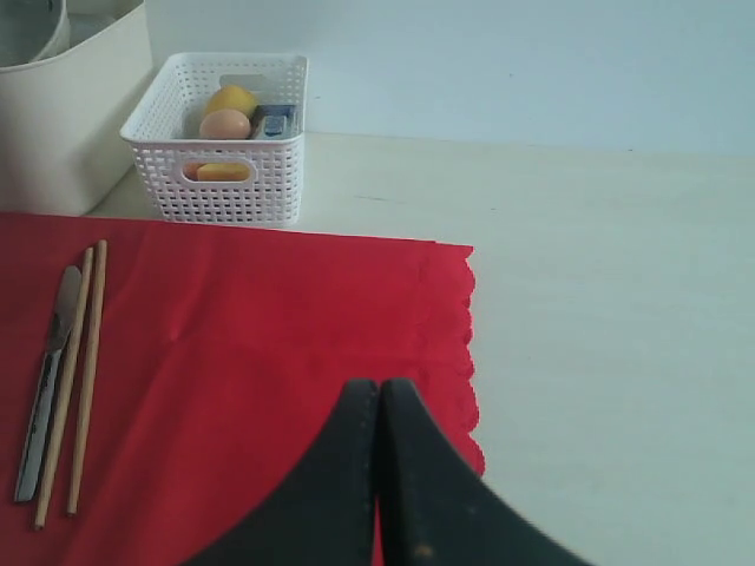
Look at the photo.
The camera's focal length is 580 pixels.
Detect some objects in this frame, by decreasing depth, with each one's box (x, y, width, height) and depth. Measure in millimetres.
1. white plastic basket: [120, 53, 188, 173]; 594 mm
2. brown egg: [199, 108, 52, 32]; 577 mm
3. white bin: [0, 0, 153, 216]; 487 mm
4. red cloth: [0, 215, 484, 351]; 399 mm
5. silver knife: [14, 266, 67, 236]; 327 mm

